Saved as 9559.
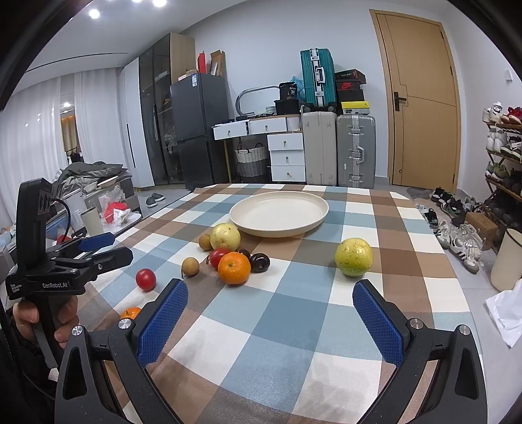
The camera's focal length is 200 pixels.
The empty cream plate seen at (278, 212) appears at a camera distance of 474 mm.
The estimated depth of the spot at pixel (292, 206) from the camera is 495 mm.
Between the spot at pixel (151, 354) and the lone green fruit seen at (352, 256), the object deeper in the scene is the lone green fruit seen at (352, 256).
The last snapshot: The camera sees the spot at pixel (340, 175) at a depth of 1874 mm.
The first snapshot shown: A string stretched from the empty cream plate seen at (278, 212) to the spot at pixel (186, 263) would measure 257 mm.
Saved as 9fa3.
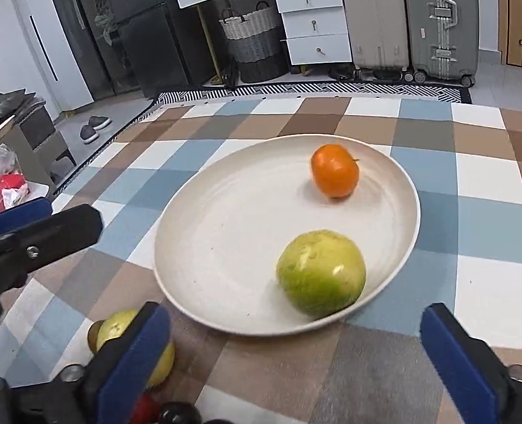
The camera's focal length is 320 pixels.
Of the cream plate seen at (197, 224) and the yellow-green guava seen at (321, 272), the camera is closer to the yellow-green guava.
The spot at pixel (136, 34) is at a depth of 2077 mm.
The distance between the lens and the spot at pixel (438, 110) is 359 mm.
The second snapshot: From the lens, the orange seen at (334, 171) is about 257 mm away.
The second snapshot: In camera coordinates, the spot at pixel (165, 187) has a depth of 383 mm.
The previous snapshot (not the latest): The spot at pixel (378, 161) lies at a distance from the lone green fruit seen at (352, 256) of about 2379 mm.
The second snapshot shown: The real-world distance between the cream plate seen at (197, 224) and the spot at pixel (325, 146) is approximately 134 mm.
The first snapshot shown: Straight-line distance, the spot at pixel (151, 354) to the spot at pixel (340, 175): 2039 mm.
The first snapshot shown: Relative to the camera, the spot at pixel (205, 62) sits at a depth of 2057 mm.
